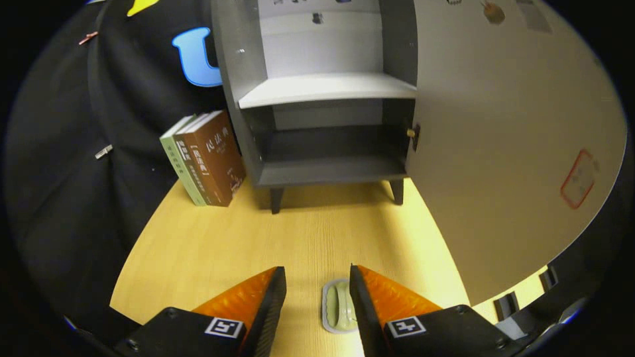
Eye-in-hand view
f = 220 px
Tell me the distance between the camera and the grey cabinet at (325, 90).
36.1 centimetres
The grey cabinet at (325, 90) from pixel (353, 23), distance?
34.1 centimetres
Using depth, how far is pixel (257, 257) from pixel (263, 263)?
2.2 centimetres
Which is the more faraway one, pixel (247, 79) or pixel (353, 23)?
pixel (353, 23)
